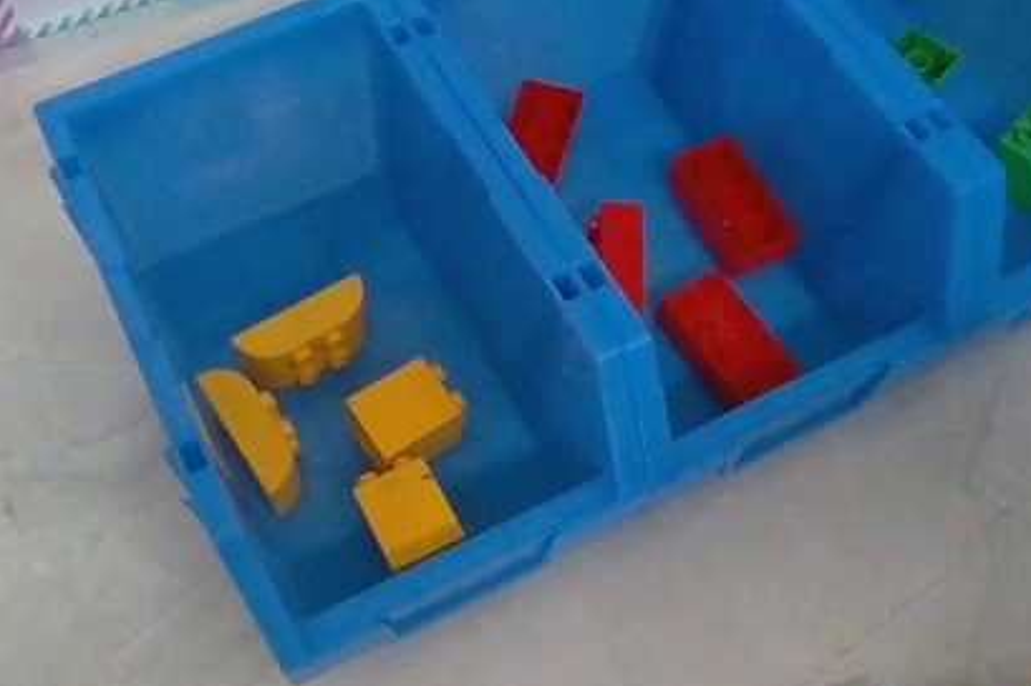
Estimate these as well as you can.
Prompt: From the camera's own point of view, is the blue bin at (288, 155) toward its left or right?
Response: Left

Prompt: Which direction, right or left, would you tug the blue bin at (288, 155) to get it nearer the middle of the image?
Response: Right

